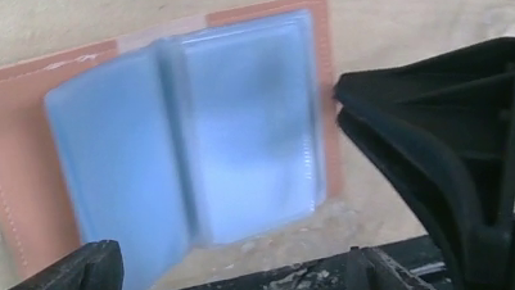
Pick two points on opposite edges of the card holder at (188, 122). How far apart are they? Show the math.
Real span ≈ 9.7 cm
Opposite edges: (157, 39), (245, 238)
Span in the image = √((245 - 157)² + (238 - 39)²) = 218 px
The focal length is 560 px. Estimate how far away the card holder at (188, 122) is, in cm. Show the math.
Depth = focal length × real span / span in the image = 560 × 9.7 / 218 = 24.9 cm
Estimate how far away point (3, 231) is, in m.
0.22
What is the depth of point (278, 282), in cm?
30.2
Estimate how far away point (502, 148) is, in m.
0.18
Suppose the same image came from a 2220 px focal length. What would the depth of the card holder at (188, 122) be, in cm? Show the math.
Depth = focal length × real span / span in the image = 2220 × 9.7 / 218 = 98.8 cm
